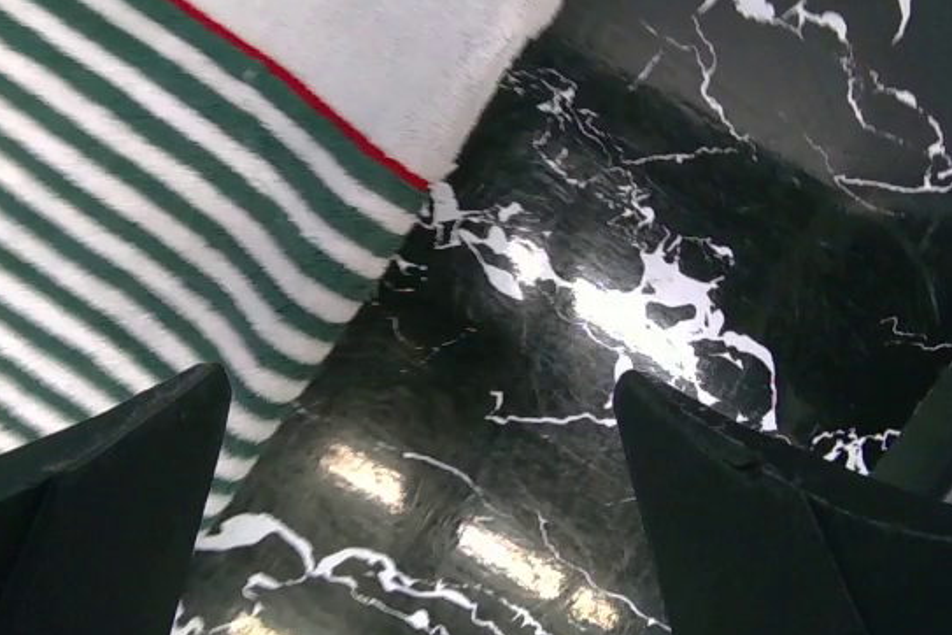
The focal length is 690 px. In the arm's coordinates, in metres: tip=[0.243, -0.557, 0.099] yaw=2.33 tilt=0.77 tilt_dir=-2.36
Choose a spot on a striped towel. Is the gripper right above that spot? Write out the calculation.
Striped towel: pixel (165, 125)
Going straight down, the gripper lands at: (429, 331)
Gap right in the picture ≈ -0.084 m
Gap up in the picture ≈ 0.066 m
Picture right, in the arm's axes = (cos(yaw), sin(yaw)) = (cos(2.33), sin(2.33)) = (-0.688, 0.725)
Picture up, in the arm's axes = (-sin(yaw), cos(yaw)) = (-0.725, -0.688)
Move = gap right × picture right + gap up × picture up = -0.084 × (-0.688, 0.725) + 0.066 × (-0.725, -0.688) = (0.010, -0.106) m
Target = tip + move = (0.243, -0.557) + (0.010, -0.106) = (0.253, -0.663) m
Distance to move = √(0.010² + (-0.106)²) = 0.106 m
Lined up (within 0.02 m)? 0.106 ≥ 0.02, so no
